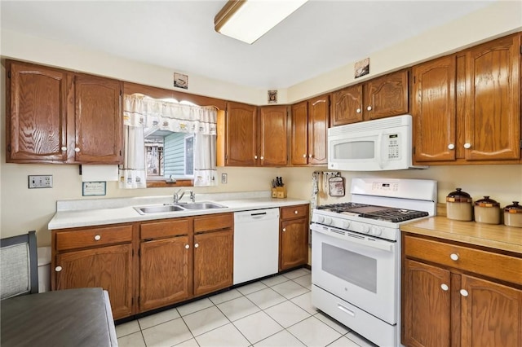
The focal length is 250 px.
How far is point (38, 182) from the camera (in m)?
2.244
